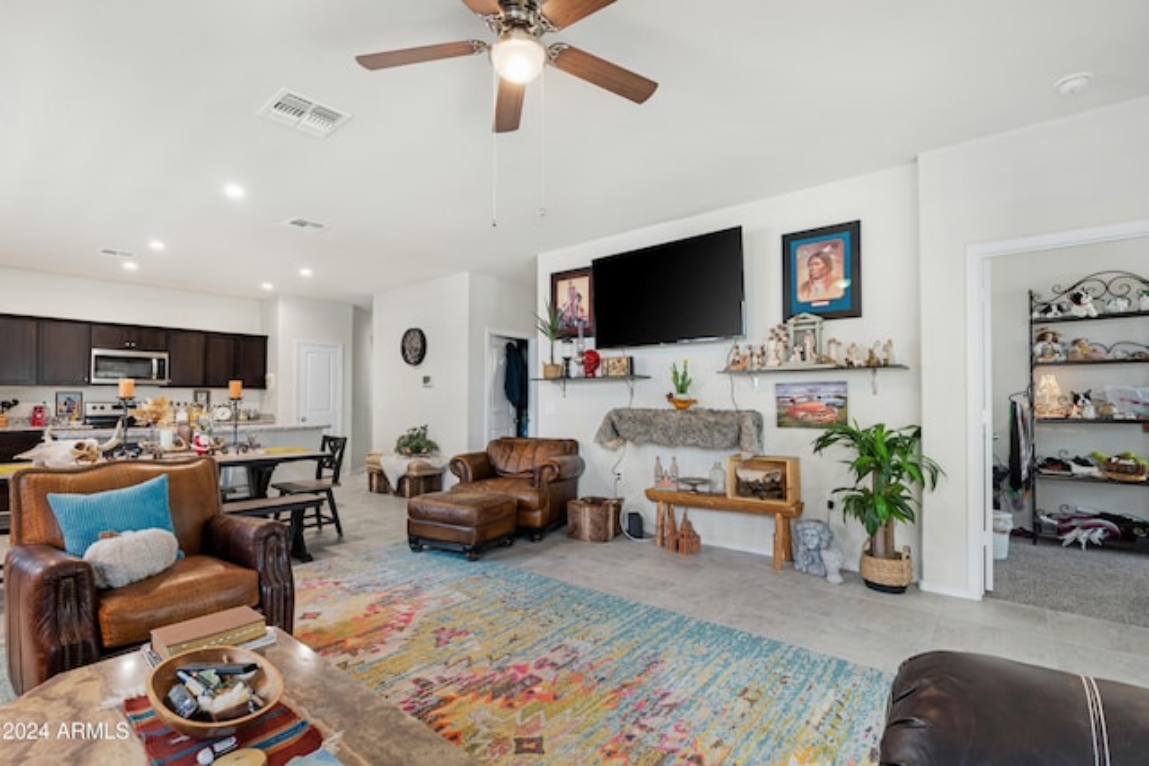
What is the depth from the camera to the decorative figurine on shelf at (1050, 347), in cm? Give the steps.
Opposite edges: (1048, 327), (1048, 363)
Real size across the view ≈ 30.1 cm
Size in pixels = 363 - 327 = 36 px
Focal length ≈ 530 px
Distance from the camera = focal length · real size / size in pixels = 530 · 30.1 / 36 = 443.1 cm
